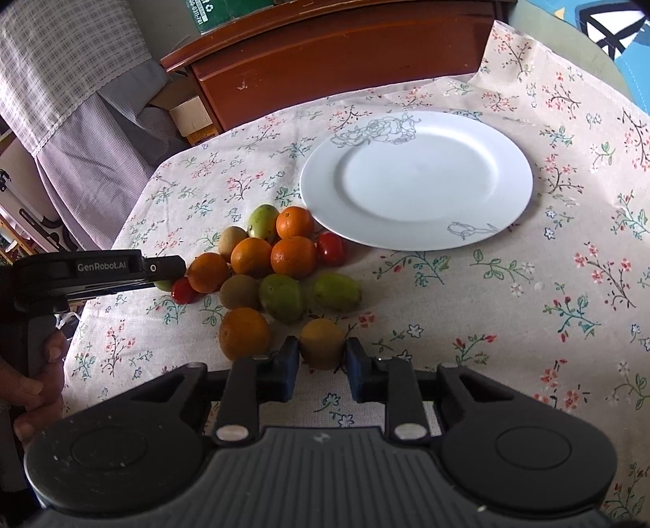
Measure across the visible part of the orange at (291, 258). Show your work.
Real span: about 3.1 cm
Endpoints: (270, 258), (317, 258)
Apparent span = 317 - 270 = 47 px
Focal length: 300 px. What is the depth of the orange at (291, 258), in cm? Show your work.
Distance = focal length * real span / apparent span = 300 * 3.1 / 47 = 19.8 cm
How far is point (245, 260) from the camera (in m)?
0.207
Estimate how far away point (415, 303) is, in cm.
17.5
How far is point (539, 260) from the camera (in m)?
0.163
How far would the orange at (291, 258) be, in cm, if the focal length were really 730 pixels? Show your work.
Distance = focal length * real span / apparent span = 730 * 3.1 / 47 = 48.1 cm
